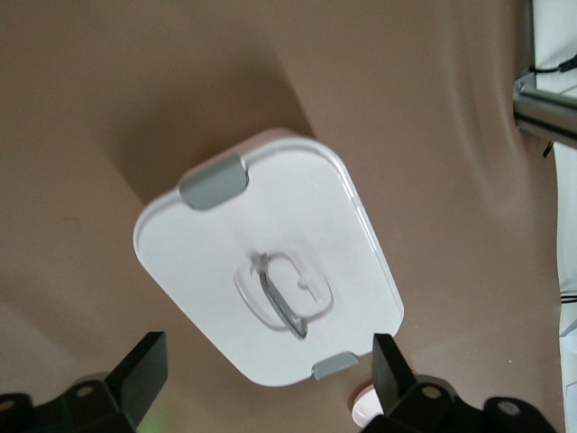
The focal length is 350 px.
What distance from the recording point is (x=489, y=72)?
460mm

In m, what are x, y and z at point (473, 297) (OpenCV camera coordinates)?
(0.355, 0.150, 0.676)

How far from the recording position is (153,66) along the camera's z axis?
0.411m

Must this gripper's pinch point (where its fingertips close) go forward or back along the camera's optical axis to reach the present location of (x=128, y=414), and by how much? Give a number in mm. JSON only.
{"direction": "back", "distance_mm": 48}

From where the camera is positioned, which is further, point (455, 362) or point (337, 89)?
point (455, 362)

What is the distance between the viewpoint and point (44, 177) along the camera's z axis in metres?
0.460

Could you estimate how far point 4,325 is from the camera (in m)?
0.571

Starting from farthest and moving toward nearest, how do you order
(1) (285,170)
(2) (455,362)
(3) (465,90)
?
1. (2) (455,362)
2. (3) (465,90)
3. (1) (285,170)

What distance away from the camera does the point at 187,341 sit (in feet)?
2.104

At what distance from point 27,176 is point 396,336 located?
26.72 inches

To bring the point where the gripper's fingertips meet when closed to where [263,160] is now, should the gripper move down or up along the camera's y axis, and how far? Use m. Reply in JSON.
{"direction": "up", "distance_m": 0.118}

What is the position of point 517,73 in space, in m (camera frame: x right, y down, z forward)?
(0.304, -0.197, 0.464)

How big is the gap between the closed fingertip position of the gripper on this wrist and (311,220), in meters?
0.212

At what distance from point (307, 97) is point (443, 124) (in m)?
0.199

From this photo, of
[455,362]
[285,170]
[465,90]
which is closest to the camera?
[285,170]

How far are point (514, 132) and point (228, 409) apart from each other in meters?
0.758

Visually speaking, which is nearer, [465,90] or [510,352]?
[465,90]

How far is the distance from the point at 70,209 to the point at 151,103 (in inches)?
7.72

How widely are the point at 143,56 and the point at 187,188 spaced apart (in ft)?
0.635

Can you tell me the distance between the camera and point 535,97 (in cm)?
45.1

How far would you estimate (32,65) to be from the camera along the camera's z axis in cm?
39.5

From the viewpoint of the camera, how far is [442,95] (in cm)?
47.0

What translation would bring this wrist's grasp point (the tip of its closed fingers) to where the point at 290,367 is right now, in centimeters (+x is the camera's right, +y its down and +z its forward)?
(0.9, 13.9, 31.2)

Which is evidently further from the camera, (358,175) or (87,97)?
(358,175)

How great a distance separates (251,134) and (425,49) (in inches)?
9.72

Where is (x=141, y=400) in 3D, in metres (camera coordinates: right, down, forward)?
(-0.055, 0.065, 0.126)

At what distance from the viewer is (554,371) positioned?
0.840 meters
